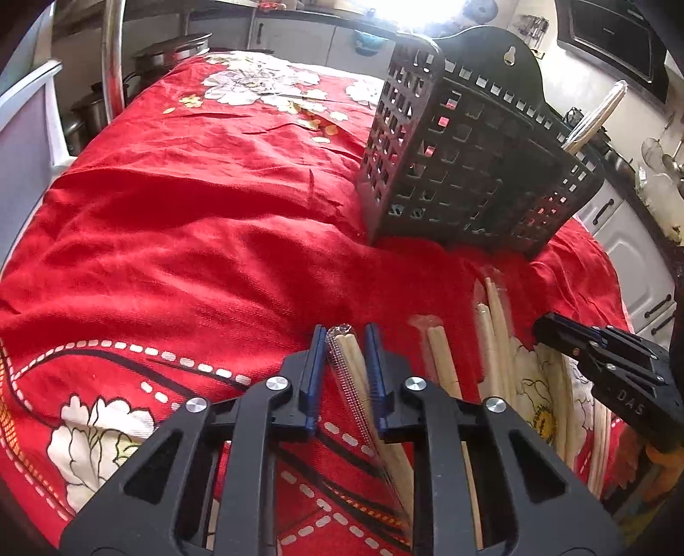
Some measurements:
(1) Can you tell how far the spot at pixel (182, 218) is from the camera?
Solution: The camera is 13.4cm from the spot at pixel (182, 218).
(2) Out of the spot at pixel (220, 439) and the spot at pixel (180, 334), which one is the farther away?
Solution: I'd go with the spot at pixel (180, 334).
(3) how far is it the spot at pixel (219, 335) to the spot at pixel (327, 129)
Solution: Straight line: 21.9cm.
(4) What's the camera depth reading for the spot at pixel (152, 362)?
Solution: Close to 8.7cm.
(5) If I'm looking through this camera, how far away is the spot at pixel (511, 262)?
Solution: Its depth is about 18.7cm.
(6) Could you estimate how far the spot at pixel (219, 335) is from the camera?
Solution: Around 10.4cm.
